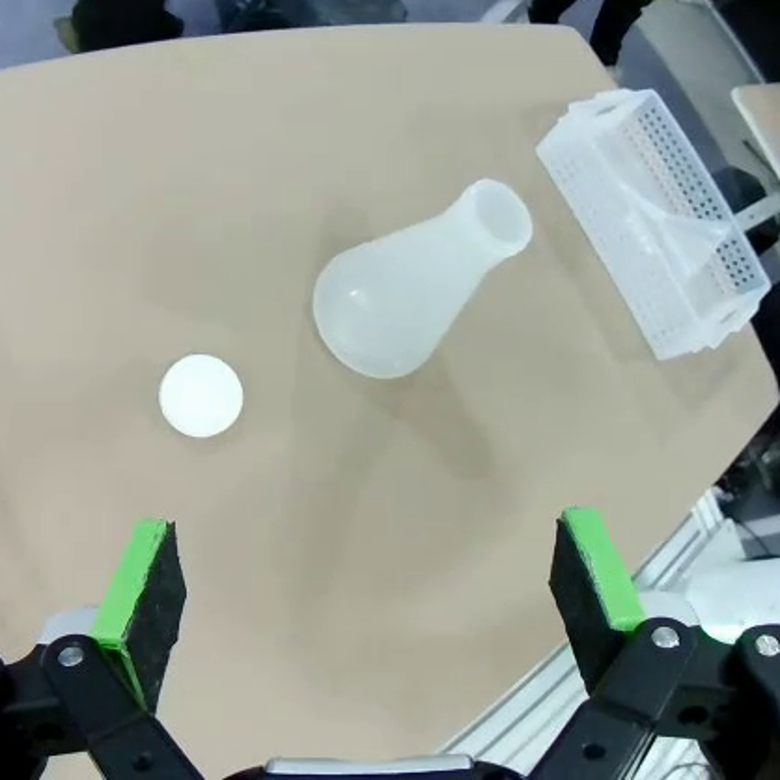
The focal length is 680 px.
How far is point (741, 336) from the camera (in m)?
0.78
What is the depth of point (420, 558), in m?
0.47
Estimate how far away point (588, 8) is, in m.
2.82
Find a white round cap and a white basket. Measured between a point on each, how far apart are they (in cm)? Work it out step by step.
White round cap: at (198, 387), depth ~ 42.1 cm
White basket: at (700, 271), depth ~ 76.3 cm
Difference in the image plane ~ 53.1 cm
Depth difference = 76.3 - 42.1 = 34.2 cm
Distance = sqrt(difference in the image plane**2 + depth difference**2) = sqrt(53.1**2 + 34.2**2) = 63.2 cm
